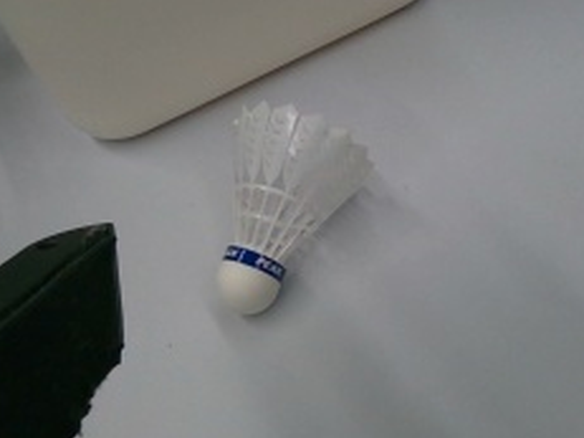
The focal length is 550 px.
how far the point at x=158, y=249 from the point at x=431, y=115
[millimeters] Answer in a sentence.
The estimated distance from the point at x=431, y=115 to the point at x=158, y=249 is 153 mm.

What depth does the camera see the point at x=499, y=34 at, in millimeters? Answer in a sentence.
The camera sees the point at x=499, y=34 at a depth of 316 mm.

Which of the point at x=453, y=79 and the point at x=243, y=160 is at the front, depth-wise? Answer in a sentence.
Measured from the camera, the closer of the point at x=453, y=79 and the point at x=243, y=160 is the point at x=243, y=160.

